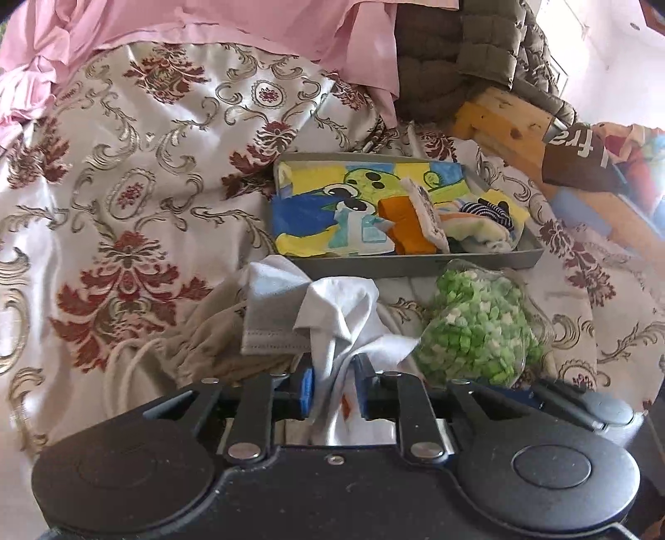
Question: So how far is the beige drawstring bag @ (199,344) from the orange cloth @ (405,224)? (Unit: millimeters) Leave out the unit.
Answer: 275

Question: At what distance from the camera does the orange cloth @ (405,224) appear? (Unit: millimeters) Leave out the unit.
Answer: 365

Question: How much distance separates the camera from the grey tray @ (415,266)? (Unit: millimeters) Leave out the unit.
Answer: 318

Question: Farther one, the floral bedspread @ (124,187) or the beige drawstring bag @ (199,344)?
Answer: floral bedspread

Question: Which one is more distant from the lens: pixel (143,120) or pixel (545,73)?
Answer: pixel (545,73)

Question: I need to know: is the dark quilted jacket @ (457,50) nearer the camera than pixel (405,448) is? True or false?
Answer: false

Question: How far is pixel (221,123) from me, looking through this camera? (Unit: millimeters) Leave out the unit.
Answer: 406

